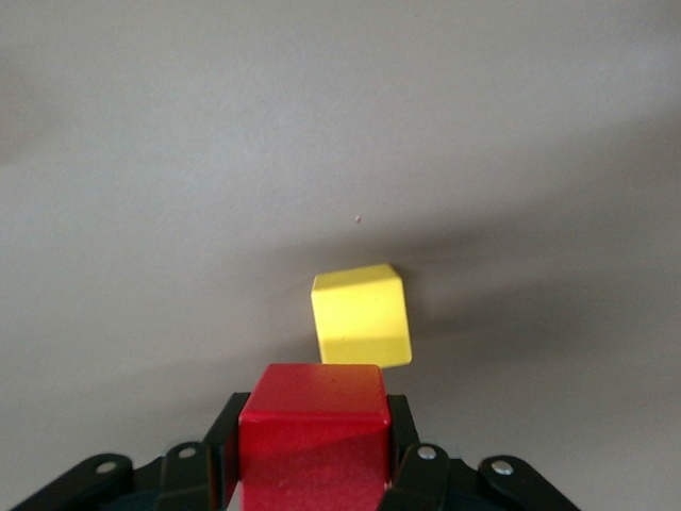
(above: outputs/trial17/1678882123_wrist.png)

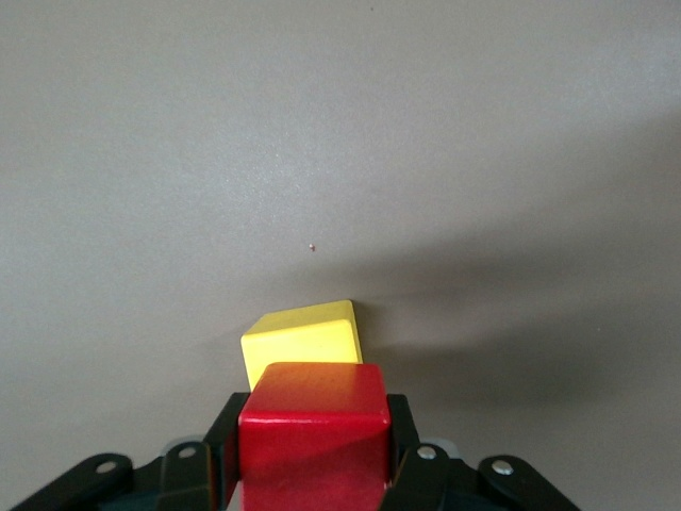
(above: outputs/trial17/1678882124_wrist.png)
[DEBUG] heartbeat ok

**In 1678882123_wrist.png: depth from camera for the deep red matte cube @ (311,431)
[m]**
Approximately 0.129 m.

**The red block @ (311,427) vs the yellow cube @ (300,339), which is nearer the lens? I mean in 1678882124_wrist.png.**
The red block.

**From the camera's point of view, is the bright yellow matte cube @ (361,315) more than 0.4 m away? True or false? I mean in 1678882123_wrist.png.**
False.

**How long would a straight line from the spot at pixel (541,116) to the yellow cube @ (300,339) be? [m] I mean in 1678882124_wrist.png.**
Approximately 0.165 m.

